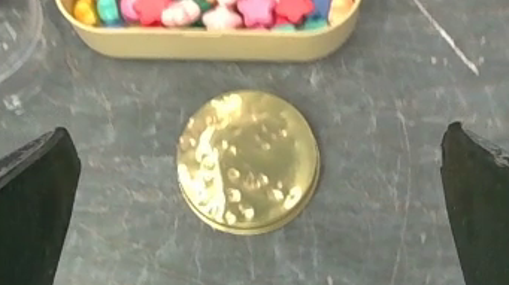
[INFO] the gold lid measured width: 8.3 centimeters.
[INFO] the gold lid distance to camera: 37.2 centimeters.
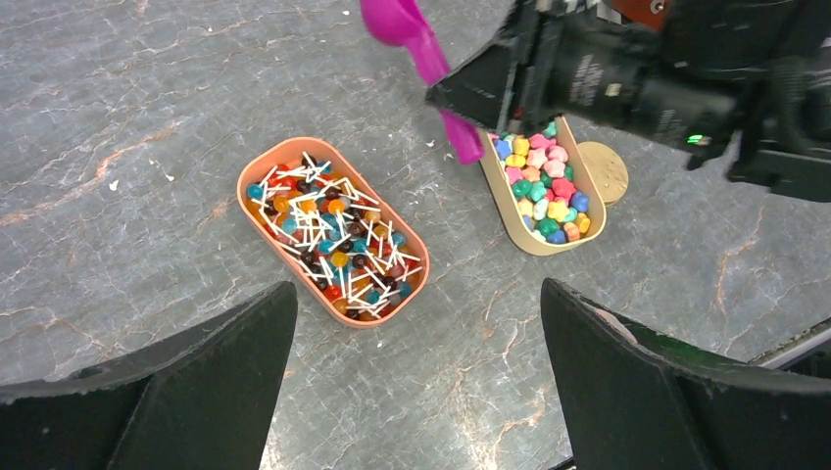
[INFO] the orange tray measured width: 10.5 centimeters.
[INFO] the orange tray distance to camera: 38.1 centimeters.
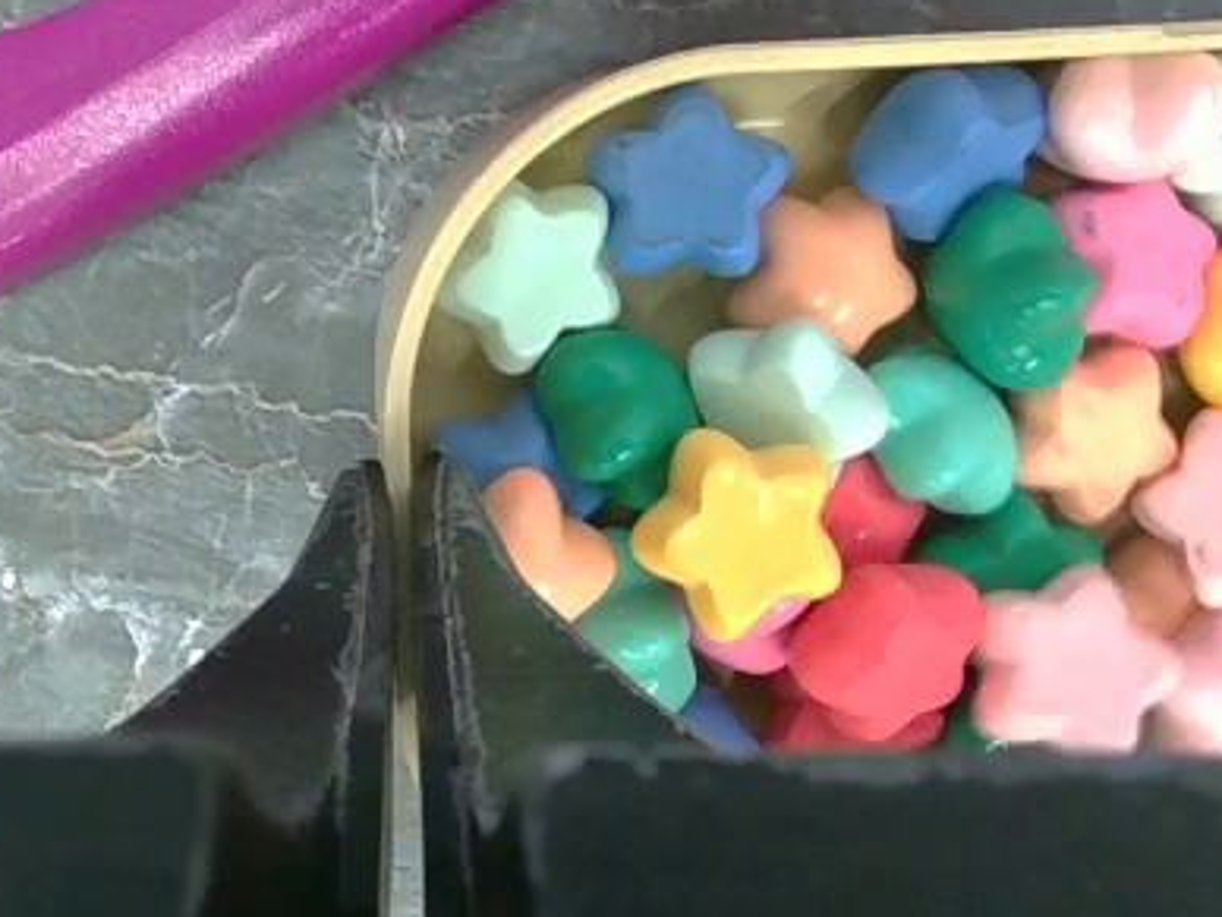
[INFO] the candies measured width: 2.0 centimeters.
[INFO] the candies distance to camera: 16.3 centimeters.
